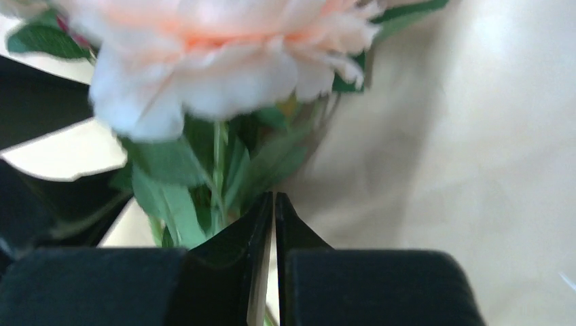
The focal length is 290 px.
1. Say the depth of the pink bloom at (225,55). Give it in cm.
around 9.6 cm
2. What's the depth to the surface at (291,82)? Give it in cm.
around 10.1 cm
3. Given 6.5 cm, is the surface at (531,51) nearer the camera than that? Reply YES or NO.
NO
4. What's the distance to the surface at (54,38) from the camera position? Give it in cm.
around 15.2 cm
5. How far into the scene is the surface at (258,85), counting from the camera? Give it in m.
around 0.096 m
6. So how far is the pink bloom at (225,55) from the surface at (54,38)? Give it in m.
around 0.120 m
